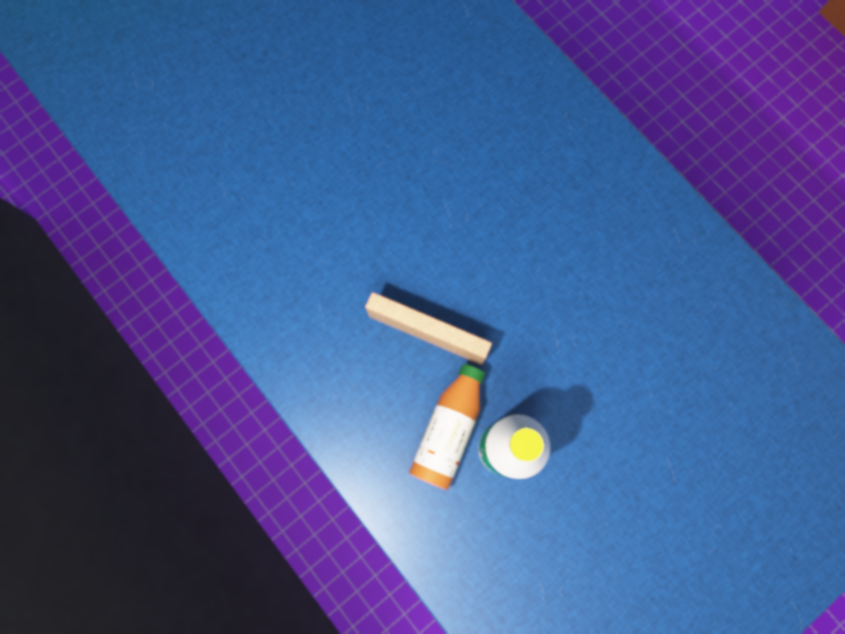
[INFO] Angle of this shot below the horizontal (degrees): 78 degrees
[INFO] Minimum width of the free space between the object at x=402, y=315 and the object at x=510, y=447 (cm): 7.2 cm
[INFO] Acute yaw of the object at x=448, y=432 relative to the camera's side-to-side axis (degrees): 67 degrees
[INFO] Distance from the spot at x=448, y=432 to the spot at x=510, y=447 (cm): 13.9 cm
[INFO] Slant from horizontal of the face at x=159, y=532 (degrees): 90 degrees
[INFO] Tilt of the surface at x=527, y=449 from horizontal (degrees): 0 degrees
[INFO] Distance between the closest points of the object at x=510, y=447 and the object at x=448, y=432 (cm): 1.3 cm
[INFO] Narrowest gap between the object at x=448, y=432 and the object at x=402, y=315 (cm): 1.2 cm
